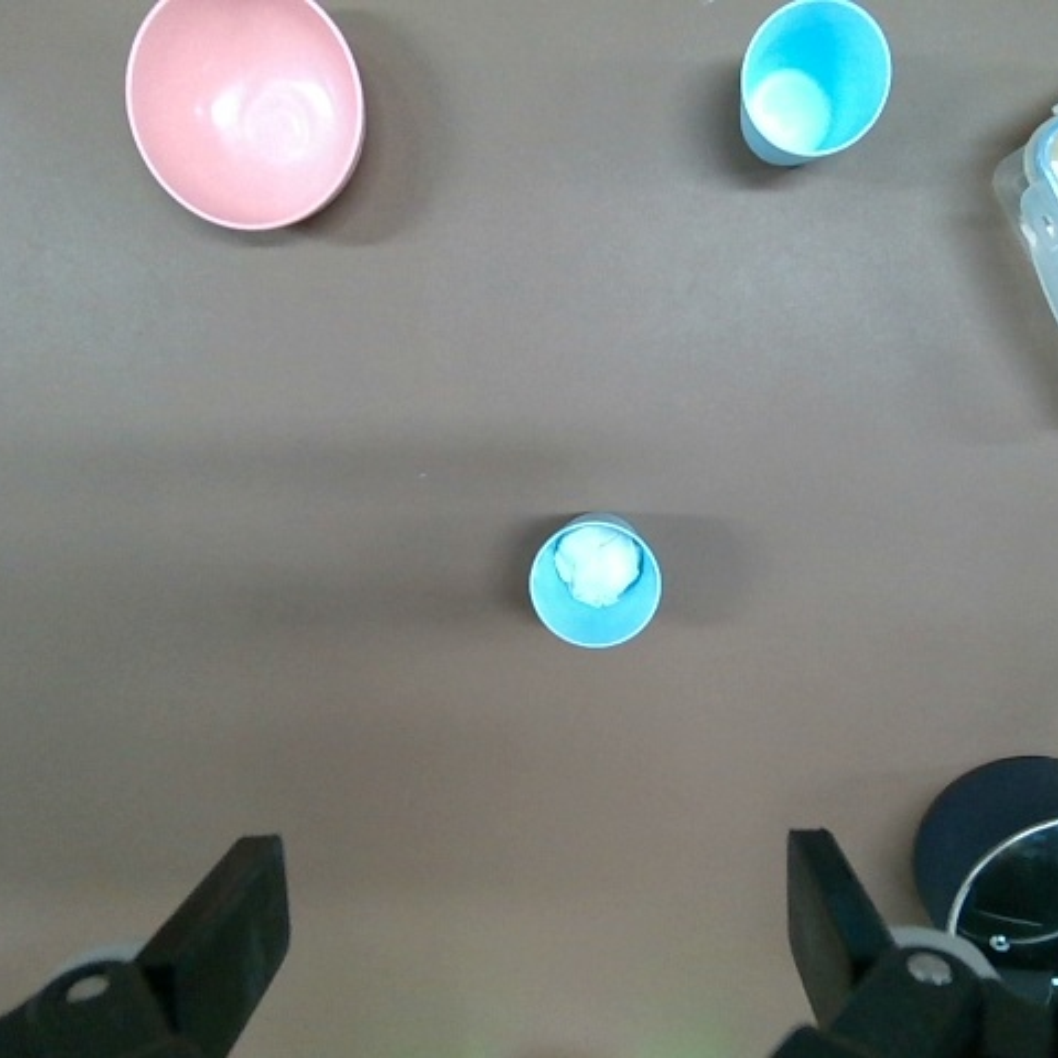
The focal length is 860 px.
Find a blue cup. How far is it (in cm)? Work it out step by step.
Location: (818, 71)
Endpoints: (741, 82), (889, 82)
Apparent size = 889 - 741 = 148 px
Physical size ≈ 8.2 cm
Distance = focal length · physical size / apparent size = 860 · 8.2 / 148 = 47.6 cm
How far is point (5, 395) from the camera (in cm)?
57.4
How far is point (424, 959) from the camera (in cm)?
66.3
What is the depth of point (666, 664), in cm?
60.0
